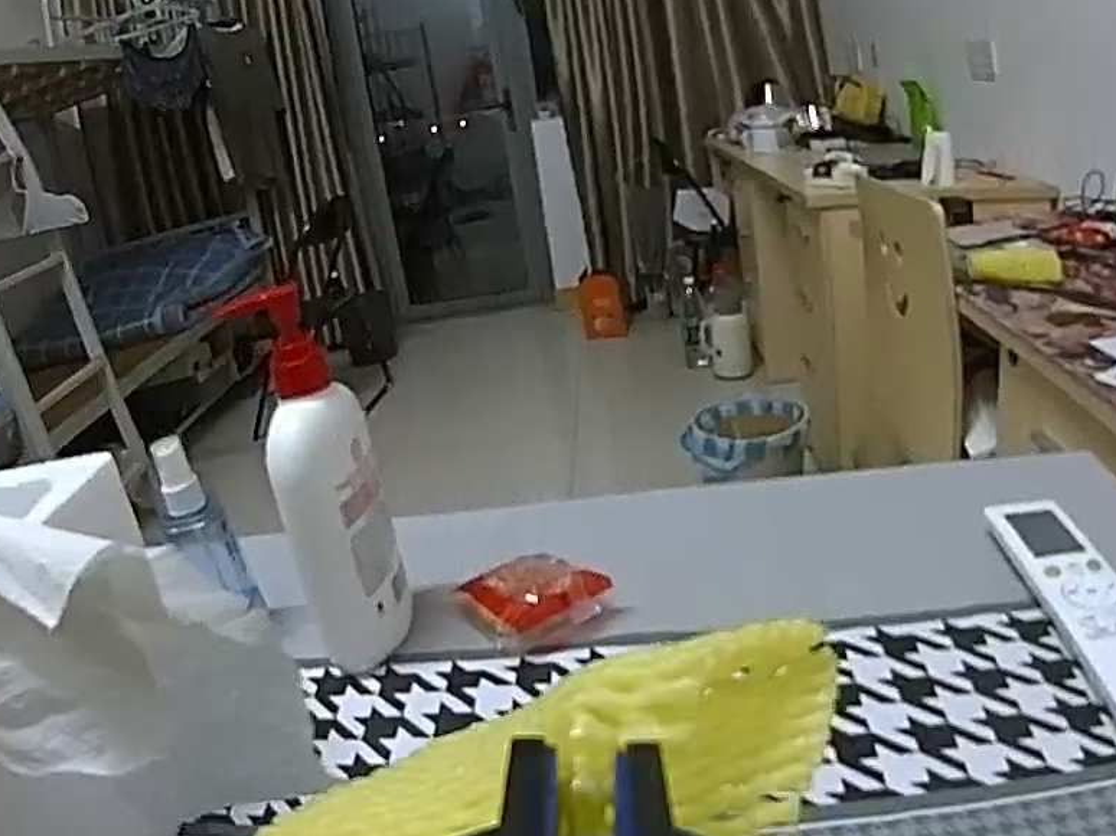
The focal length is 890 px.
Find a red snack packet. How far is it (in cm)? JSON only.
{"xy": [534, 591], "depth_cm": 44.9}
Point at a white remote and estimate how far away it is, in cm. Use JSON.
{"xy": [1093, 607], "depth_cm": 37.5}
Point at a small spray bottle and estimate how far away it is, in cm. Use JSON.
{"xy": [188, 509], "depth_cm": 44.8}
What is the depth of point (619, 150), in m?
3.453
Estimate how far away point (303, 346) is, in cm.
39.4
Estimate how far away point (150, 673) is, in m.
0.182
